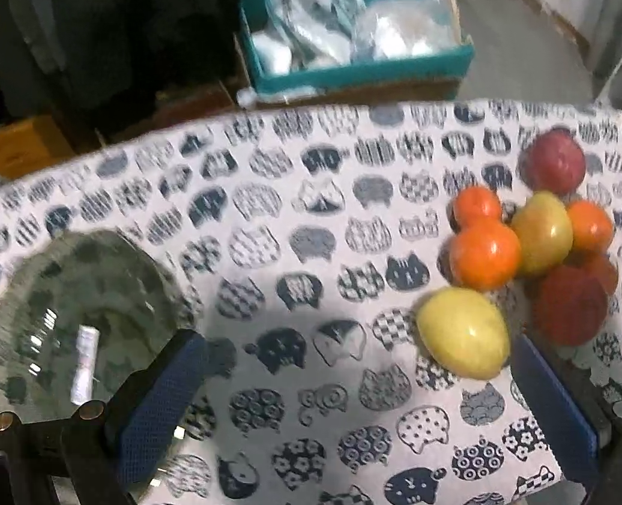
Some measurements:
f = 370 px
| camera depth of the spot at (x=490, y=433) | 24.3 centimetres |
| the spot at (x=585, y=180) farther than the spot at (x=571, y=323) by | 11.8 centimetres |
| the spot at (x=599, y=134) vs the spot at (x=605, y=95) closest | The spot at (x=599, y=134) |
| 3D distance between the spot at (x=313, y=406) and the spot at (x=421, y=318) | 10.4 centimetres |
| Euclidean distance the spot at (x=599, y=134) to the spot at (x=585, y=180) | 8.7 centimetres |
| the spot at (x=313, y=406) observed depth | 25.5 centimetres |
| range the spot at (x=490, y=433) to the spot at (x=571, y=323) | 11.2 centimetres |
